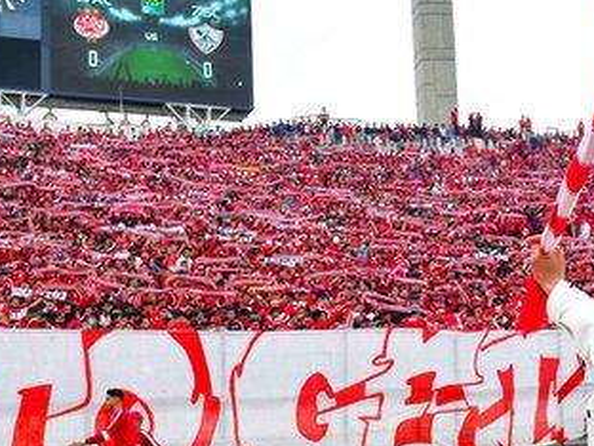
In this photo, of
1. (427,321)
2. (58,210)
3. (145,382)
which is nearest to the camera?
(145,382)

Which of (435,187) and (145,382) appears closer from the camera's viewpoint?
(145,382)

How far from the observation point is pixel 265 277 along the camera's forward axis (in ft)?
70.9

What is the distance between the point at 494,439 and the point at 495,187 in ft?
72.5

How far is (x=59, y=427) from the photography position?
9524mm

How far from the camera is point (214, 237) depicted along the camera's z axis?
24581 millimetres

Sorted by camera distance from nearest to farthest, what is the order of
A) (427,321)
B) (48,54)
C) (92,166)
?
(427,321), (92,166), (48,54)

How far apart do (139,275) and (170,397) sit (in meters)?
10.2

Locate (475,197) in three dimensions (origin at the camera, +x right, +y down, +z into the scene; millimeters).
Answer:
(4750, -688, 31572)

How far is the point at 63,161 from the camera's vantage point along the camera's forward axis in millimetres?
29967

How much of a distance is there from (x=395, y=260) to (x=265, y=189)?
6.84 meters

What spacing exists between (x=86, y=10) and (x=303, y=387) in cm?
2934

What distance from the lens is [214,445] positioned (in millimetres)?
10026

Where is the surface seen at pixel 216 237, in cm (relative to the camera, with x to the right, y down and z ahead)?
(-171, 30, 2458)

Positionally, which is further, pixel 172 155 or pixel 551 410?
pixel 172 155

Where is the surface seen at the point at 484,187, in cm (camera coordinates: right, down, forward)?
(518, -98, 3269)

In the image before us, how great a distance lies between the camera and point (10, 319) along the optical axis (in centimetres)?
1621

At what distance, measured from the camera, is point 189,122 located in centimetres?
3832

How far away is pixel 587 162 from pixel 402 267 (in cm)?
2060

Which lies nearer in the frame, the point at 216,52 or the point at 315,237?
the point at 315,237

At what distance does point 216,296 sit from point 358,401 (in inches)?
363

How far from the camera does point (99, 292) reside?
1885cm

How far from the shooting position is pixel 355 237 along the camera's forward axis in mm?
26446
